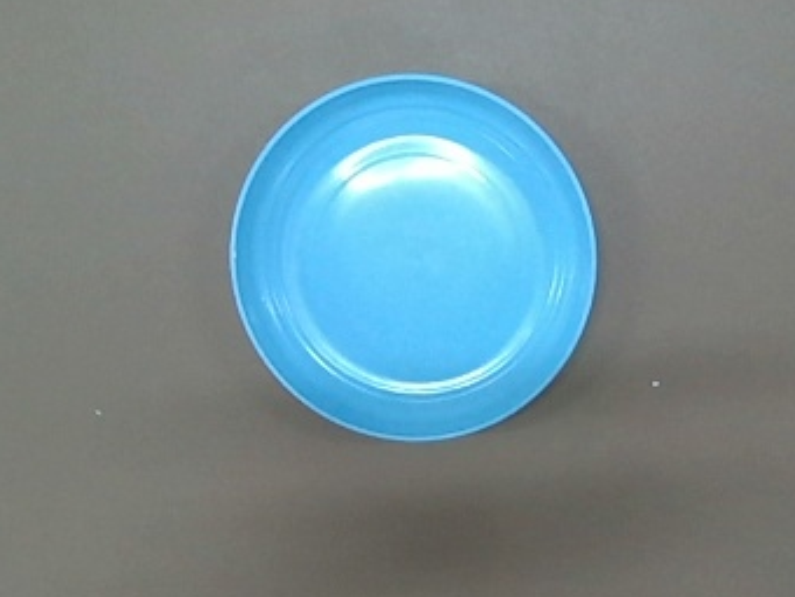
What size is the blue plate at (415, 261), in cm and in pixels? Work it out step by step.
True size ~ 19.7 cm
Edges: (230, 257), (595, 257)
Size in pixels = 595 - 230 = 365 px
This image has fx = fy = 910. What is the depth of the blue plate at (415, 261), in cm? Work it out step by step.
Depth = focal length * true size / size in pixels = 910 * 19.7 / 365 = 49.1 cm
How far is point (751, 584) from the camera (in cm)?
54.7
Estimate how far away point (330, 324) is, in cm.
51.2
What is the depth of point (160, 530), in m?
0.542
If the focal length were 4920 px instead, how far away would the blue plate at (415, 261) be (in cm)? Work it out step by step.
Depth = focal length * true size / size in pixels = 4920 * 19.7 / 365 = 265.5 cm
